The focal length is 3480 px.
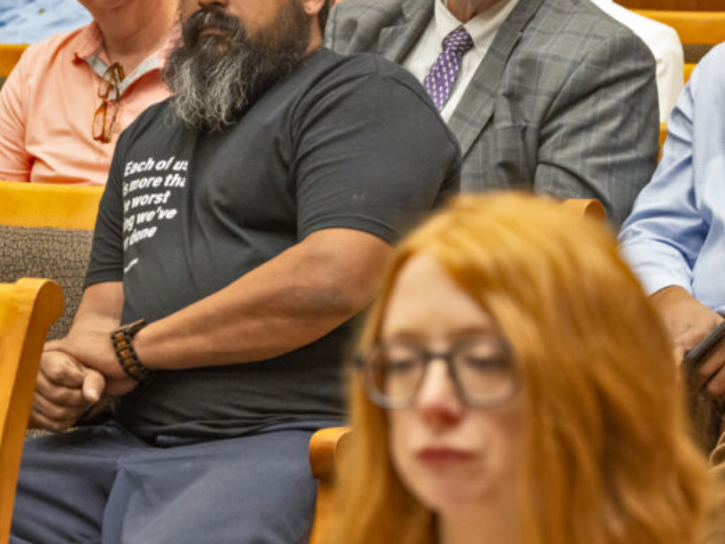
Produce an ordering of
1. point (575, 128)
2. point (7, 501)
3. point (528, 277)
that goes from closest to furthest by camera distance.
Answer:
point (528, 277) → point (7, 501) → point (575, 128)

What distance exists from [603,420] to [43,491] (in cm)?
272

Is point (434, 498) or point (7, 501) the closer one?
point (434, 498)

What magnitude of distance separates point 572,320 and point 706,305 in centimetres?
349

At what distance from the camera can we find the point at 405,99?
4.86m

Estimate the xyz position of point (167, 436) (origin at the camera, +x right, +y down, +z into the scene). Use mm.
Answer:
(-268, 226, 4786)

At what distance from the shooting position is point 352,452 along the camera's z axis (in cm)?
224

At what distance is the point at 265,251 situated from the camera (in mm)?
4811

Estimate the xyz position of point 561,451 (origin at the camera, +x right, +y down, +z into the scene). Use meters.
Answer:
(0.11, 0.10, 1.98)

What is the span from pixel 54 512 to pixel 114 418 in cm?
42

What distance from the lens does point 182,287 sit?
191 inches

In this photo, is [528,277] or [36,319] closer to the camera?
[528,277]

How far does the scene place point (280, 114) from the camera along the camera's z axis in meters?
4.94

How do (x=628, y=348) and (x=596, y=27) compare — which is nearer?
(x=628, y=348)

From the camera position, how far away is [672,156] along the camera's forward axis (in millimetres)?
5751

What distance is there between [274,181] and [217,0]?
18.6 inches

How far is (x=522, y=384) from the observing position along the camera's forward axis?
1967 millimetres

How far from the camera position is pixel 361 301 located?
457 centimetres

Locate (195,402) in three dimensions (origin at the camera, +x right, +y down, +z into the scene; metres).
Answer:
(-0.23, 0.18, 4.76)

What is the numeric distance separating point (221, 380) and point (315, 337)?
0.20 metres

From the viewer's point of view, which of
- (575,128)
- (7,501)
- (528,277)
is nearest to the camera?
(528,277)

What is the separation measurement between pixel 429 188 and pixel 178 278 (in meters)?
0.42

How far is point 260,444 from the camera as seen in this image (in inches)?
178
